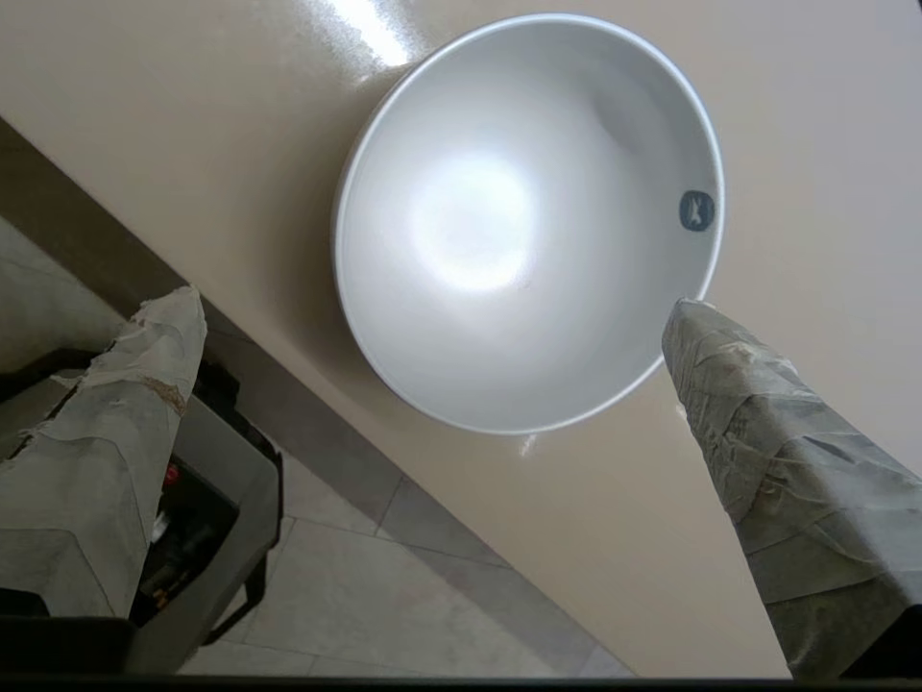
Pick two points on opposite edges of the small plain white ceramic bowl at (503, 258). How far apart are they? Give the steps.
True span: about 11.4 cm
Edge pixels: (410, 403), (644, 40)
Apparent span = sqrt((644 - 410)^2 + (403 - 40)^2) = 432 px
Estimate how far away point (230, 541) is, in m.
1.016
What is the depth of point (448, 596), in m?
1.465
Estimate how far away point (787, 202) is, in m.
0.262
